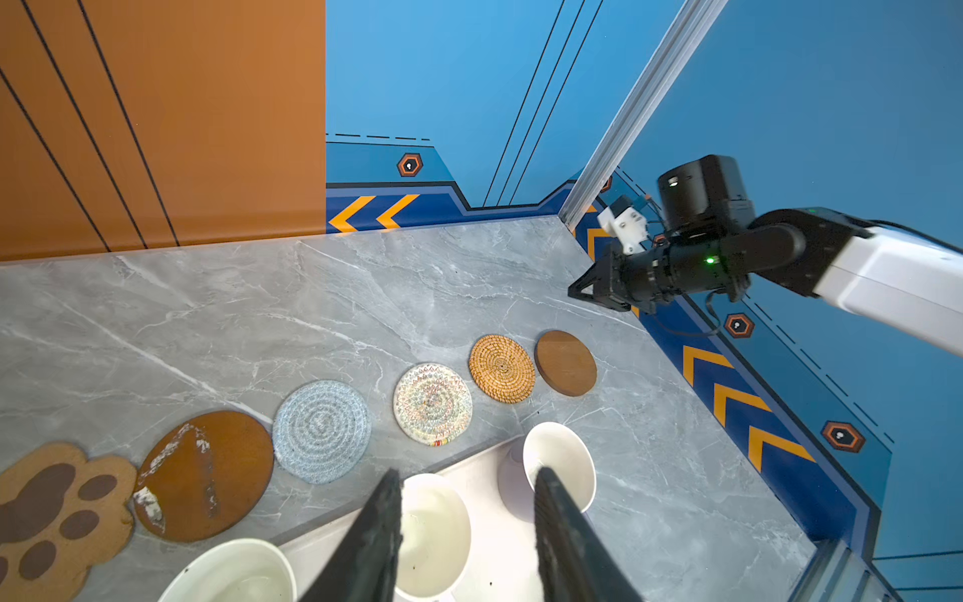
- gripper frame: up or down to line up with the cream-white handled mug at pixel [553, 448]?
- down
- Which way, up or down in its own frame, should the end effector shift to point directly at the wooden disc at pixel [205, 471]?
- down
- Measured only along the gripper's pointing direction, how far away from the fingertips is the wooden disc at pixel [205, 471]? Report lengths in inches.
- 6.4 inches
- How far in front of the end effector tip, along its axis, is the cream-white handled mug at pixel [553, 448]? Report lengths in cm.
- 22.2 centimetres
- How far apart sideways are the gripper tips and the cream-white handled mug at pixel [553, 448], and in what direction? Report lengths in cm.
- right 10.4 centimetres
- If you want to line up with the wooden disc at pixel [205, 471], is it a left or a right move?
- left
